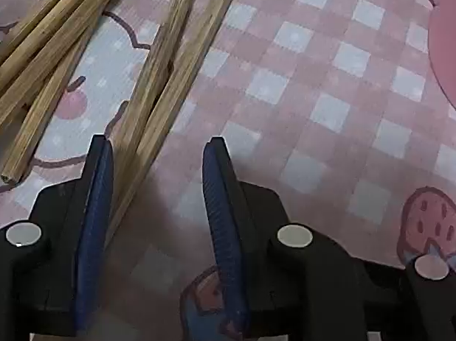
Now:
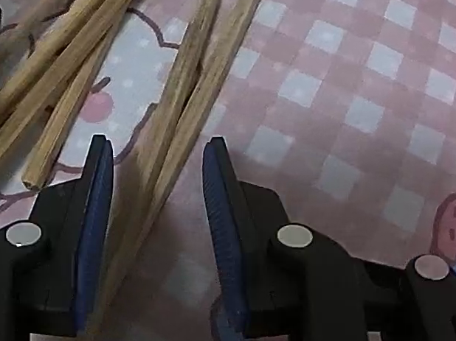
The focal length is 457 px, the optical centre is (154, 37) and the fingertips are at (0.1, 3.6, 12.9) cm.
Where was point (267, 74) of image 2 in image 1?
[235, 73]
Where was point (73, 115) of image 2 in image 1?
[49, 113]
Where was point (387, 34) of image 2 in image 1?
[354, 34]
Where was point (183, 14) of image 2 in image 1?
[155, 16]
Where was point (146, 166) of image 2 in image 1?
[118, 161]
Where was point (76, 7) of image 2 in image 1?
[54, 11]
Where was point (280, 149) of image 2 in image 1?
[248, 144]
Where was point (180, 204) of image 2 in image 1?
[150, 197]
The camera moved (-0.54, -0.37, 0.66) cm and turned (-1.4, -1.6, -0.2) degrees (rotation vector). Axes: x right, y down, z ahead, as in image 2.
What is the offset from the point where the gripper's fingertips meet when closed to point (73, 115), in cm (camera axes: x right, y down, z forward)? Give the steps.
In image 1: (49, 113)
Lens distortion: small
Without the rotation = (49, 113) rotated by (1.4, 1.6, 0.2) degrees = (62, 101)
Parallax in y = 101 - 115 = -14 px
Pixels from centre = 101 - 37 = 64 px
Depth = (focal length × move down - pixels from centre × move ahead) / parallax = (457 × (-0.37) - 64 × 0.66) / (-14) = (-169.09 - 42.24) / (-14) = -211.33 / (-14) = 15.1 cm
Right of the camera = (x - centre x) × depth / focal length = (73 - 154) × 15.1 / 457 = -2.7 cm
Down from the camera = (y - centre y) × depth / focal length = (115 - 37) × 15.1 / 457 = 2.6 cm
From the fingertips = (right, down, depth) - fingertips = (-2.7, 2.6, 15.1) - (0.1, 3.6, 12.9) = (-2.8, -1.0, 2.2) cm
Between the fingers? no
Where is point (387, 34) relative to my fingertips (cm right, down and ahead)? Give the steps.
In image 1: (354, 34)
Lens distortion: too large to triangulate
Depth by eye ≈ 15.5 cm
Right of the camera ≈ 8.7 cm
Down from the camera ≈ -0.1 cm
From the fingertips = (right, down, depth) - fingertips = (8.7, -0.1, 15.5) - (0.1, 3.6, 12.9) = (8.6, -3.7, 2.6) cm
Between the fingers? no
